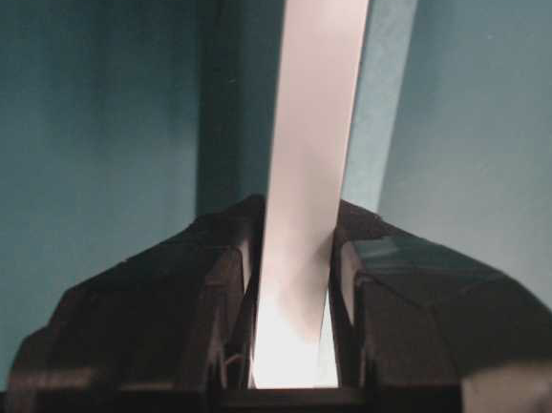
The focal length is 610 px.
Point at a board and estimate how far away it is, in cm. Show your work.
Pixel: (319, 98)
Edges: (270, 167), (343, 173)
Span in pixels = √((343 - 270)² + (173 - 167)²) = 73 px
Real span ≈ 1.5 cm
Depth = focal length · real span / span in pixels = 610 · 1.5 / 73 = 12.5 cm
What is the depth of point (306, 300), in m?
0.131
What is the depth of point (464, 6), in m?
0.172
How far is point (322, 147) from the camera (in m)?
0.120
